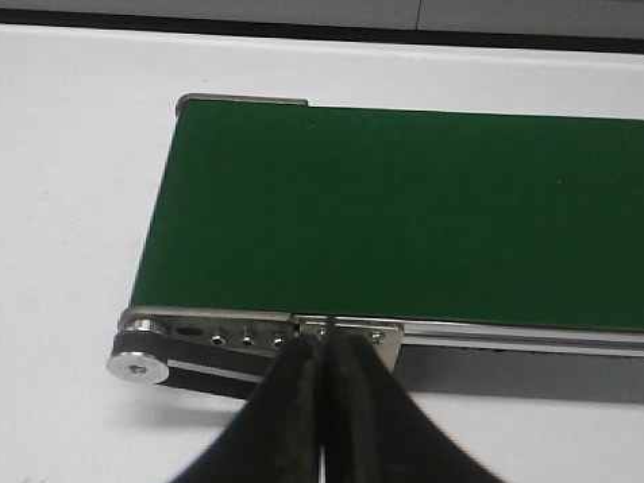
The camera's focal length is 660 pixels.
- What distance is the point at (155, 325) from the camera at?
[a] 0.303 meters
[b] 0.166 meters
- [a] 0.303 meters
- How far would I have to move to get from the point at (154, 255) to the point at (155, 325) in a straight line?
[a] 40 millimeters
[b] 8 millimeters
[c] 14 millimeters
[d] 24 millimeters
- [a] 40 millimeters
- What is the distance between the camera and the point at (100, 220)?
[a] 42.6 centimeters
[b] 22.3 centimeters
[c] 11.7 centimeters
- [a] 42.6 centimeters
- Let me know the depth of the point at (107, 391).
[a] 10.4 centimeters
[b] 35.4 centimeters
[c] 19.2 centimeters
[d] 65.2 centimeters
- [b] 35.4 centimeters
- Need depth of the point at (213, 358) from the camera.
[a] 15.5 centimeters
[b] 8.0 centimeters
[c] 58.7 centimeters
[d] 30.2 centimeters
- [d] 30.2 centimeters
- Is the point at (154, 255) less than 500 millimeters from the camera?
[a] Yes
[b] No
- [a] Yes
